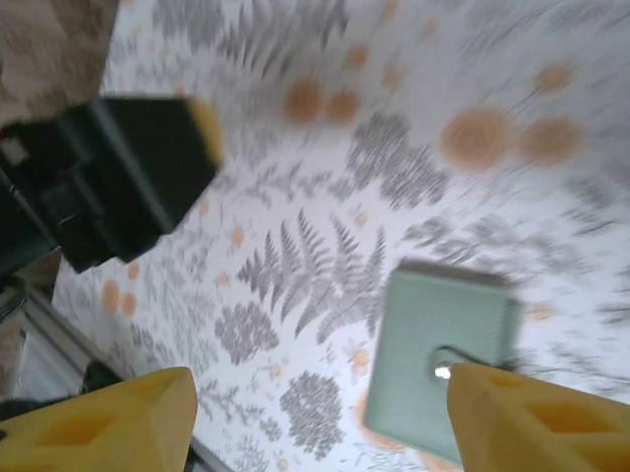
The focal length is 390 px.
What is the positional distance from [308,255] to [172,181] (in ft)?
0.53

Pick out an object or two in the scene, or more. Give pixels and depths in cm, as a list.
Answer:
- green card holder (445, 355): 24.1 cm
- tabletop (315, 263): 30.9 cm

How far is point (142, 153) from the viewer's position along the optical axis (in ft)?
0.51

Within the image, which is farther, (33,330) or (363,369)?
(33,330)

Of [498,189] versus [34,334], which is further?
[34,334]

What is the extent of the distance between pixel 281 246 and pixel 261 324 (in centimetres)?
6.9

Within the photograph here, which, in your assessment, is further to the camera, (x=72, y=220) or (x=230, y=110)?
(x=230, y=110)

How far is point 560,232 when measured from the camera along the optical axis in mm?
217

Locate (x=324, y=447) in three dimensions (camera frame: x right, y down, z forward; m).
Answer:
(0.007, 0.157, 0.290)

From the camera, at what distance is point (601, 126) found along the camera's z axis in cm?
21.0

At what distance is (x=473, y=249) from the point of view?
0.24 metres

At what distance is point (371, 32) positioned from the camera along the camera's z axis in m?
0.30

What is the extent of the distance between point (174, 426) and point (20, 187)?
0.13 meters

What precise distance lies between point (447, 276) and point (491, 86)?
123mm

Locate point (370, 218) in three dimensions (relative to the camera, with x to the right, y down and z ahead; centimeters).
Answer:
(4.0, -1.3, 28.5)

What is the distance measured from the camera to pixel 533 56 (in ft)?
0.76

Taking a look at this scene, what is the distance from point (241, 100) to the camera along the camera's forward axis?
0.37m

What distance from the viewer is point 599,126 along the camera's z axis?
0.21m
